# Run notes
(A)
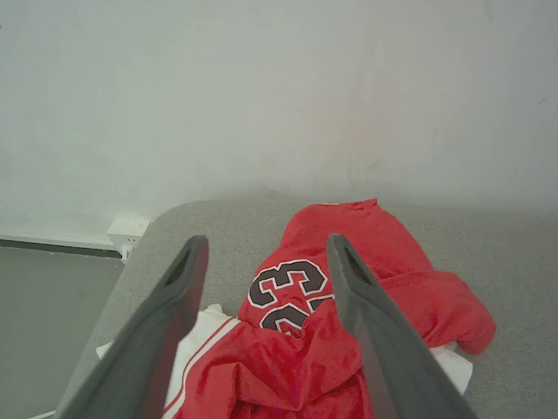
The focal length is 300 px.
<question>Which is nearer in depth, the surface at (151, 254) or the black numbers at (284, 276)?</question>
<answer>The black numbers at (284, 276)</answer>
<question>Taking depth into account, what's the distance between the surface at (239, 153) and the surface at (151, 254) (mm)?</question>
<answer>235 millimetres</answer>
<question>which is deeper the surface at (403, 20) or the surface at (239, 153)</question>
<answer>The surface at (239, 153)</answer>
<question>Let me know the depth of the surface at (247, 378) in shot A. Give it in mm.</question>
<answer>239 millimetres</answer>
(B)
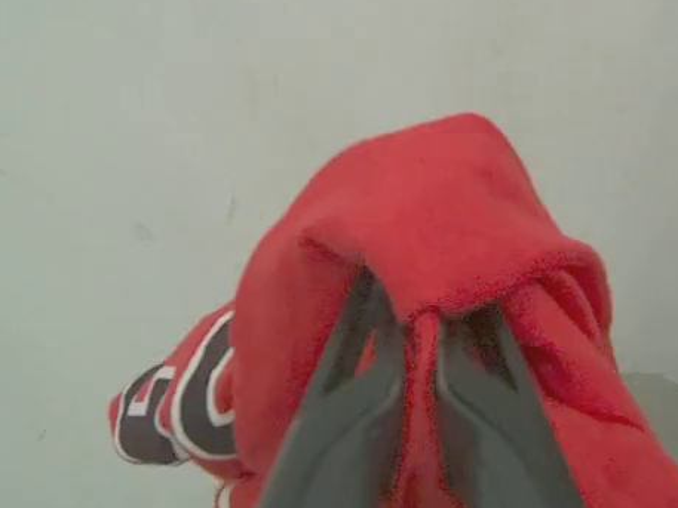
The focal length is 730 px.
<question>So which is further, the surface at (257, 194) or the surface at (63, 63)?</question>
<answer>The surface at (257, 194)</answer>
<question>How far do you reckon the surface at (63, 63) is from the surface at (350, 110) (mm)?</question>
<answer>194 millimetres</answer>
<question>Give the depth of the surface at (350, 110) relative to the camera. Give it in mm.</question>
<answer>528 millimetres</answer>
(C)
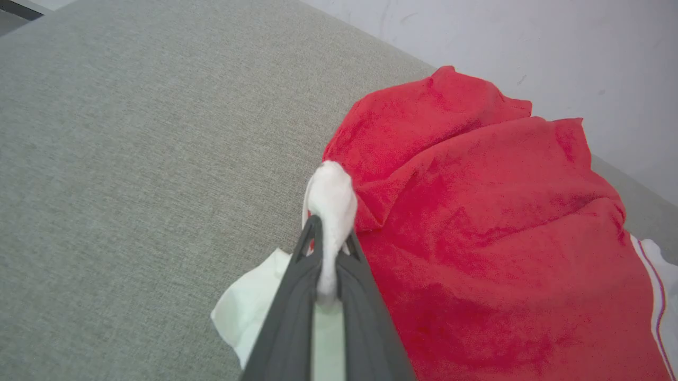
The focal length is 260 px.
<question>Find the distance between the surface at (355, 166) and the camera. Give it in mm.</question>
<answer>185 millimetres</answer>
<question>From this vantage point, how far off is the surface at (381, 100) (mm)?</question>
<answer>221 millimetres</answer>
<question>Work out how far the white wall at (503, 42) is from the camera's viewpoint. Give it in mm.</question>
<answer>414 millimetres</answer>
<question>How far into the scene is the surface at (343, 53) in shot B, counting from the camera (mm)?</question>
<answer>504 millimetres</answer>
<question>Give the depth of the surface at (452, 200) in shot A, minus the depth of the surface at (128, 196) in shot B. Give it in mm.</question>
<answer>77 millimetres</answer>
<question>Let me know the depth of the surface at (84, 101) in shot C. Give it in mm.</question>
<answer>164 millimetres</answer>
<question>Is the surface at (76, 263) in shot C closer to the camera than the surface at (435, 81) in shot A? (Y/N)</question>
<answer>Y</answer>
